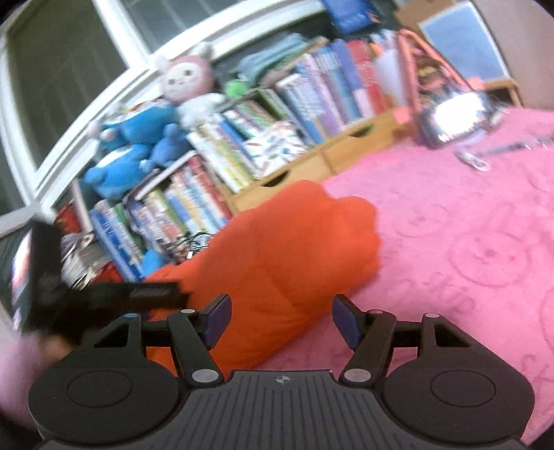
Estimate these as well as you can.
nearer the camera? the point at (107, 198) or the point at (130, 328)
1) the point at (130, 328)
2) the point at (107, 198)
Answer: 1
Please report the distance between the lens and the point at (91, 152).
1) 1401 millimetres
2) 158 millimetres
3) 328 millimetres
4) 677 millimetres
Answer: 4
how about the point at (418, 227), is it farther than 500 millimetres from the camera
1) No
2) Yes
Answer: 1
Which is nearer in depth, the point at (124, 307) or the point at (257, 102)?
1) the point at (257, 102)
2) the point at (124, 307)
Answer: 2
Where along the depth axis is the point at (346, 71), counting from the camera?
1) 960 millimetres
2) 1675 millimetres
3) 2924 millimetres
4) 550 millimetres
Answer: 4
